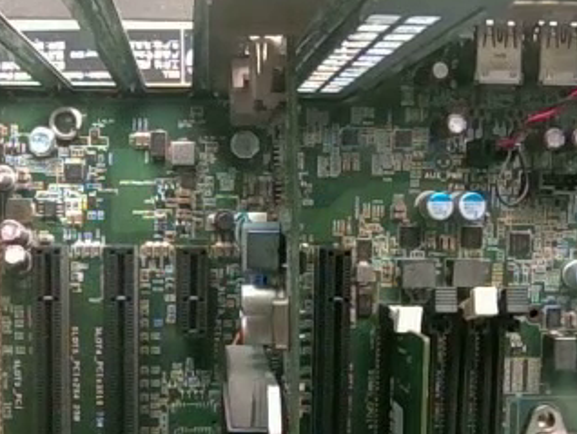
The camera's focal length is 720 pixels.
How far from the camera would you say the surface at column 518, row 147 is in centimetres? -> Approximately 20.1 centimeters.
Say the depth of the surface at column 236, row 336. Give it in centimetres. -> It's 20.0 centimeters away.
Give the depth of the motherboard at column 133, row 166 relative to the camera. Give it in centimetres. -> That's 20.6 centimeters.
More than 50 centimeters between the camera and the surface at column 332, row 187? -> Nope
